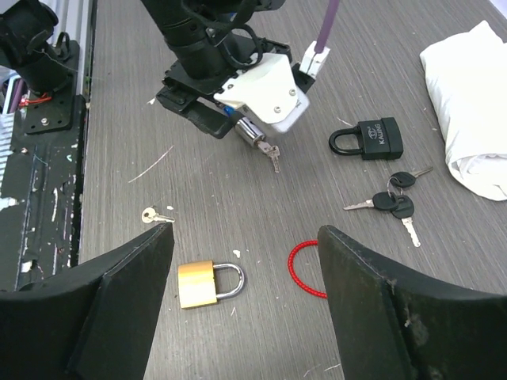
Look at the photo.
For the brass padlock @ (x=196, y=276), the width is 1.8 inches.
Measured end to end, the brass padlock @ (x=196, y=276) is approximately 2.8 inches.
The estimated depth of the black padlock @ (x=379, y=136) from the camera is 15.6 inches.
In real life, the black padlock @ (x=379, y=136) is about 3.5 inches long.
